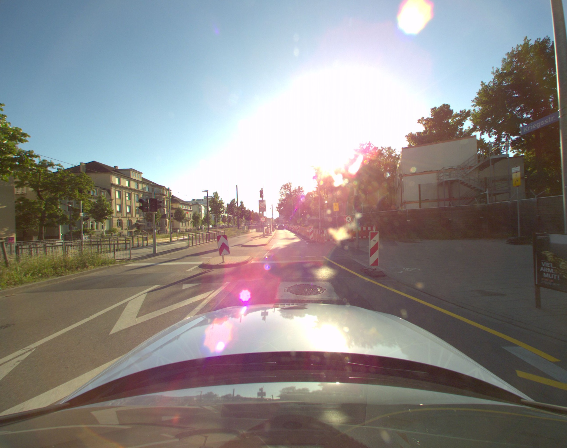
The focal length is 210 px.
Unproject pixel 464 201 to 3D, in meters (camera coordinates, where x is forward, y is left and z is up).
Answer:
(19.81, -16.58, 1.95)

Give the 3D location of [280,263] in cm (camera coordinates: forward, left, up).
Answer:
(824, 27, -157)

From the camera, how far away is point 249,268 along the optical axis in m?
7.38

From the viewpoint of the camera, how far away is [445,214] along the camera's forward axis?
14504 millimetres

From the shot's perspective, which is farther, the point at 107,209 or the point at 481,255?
the point at 107,209

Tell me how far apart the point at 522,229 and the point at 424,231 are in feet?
14.3

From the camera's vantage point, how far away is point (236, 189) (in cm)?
4345

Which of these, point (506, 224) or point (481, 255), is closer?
point (481, 255)

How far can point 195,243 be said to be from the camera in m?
16.1

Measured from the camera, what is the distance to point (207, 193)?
19.2 m

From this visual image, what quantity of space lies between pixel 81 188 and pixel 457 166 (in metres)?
55.3

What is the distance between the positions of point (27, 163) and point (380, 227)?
61.4 ft

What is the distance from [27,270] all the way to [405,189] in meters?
25.8

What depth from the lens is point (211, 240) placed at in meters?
19.5

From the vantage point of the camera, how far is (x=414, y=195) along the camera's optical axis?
70.9 feet

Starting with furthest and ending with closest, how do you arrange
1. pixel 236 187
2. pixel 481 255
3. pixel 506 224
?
pixel 236 187, pixel 506 224, pixel 481 255

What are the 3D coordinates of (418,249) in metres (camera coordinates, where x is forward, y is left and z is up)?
(10.26, -6.33, -1.29)

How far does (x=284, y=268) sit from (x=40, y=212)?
1753 inches

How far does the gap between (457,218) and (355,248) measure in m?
7.96

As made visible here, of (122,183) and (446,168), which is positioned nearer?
(446,168)

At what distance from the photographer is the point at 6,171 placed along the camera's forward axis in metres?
6.81

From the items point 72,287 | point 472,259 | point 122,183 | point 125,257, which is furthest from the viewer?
point 122,183

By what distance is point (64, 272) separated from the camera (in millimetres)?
6895
